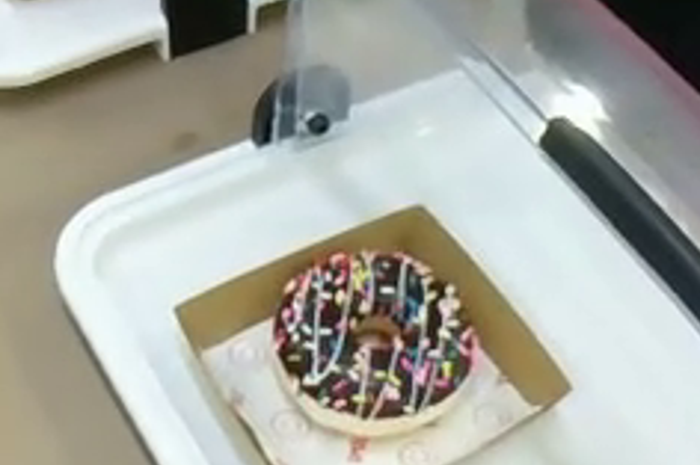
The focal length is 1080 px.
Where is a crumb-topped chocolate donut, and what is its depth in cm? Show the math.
Pixel: (378, 345)
Opposite edges: (274, 343), (476, 343)
Size in pixels = 476 - 274 = 202 px
Real size ≈ 9.3 cm
Depth = focal length * real size / size in pixels = 1080 * 9.3 / 202 = 49.7 cm
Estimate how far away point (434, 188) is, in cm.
59.1
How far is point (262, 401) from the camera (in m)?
0.502
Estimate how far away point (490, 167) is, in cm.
60.6
